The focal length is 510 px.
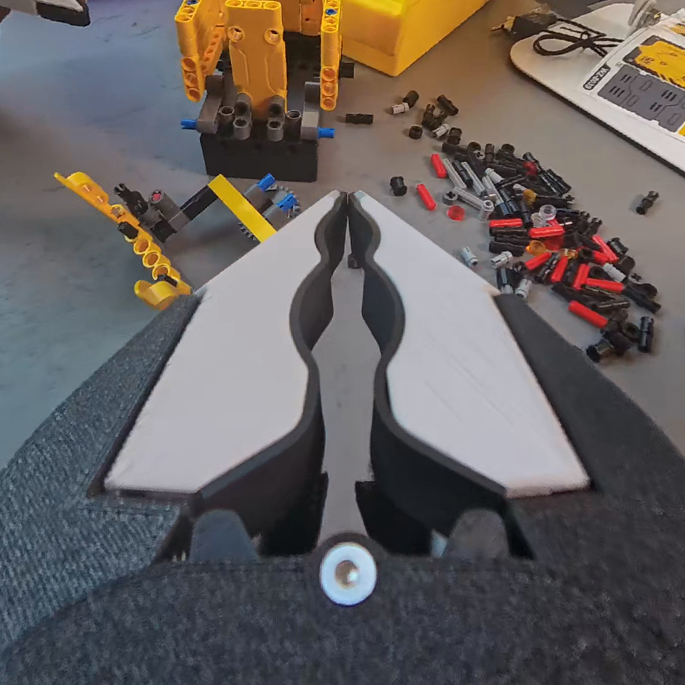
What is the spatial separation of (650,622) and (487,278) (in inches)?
7.33

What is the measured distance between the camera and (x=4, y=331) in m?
0.207

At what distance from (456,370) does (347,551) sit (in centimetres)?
3.1

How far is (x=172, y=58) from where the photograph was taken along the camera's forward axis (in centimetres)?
30.4

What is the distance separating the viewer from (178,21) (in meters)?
0.199

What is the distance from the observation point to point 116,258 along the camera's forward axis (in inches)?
8.91

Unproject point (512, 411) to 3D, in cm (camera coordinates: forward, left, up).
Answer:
(7.6, -2.5, -0.9)

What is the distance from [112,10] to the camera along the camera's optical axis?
328 mm

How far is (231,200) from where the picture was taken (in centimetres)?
21.4

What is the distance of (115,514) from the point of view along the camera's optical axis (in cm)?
6.6

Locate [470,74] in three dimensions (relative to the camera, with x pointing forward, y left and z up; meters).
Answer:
(0.311, -0.087, 0.183)

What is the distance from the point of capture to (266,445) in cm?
7.2

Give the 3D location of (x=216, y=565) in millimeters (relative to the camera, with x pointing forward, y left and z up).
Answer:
(58, 13, -22)

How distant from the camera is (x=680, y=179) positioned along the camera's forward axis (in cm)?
27.0
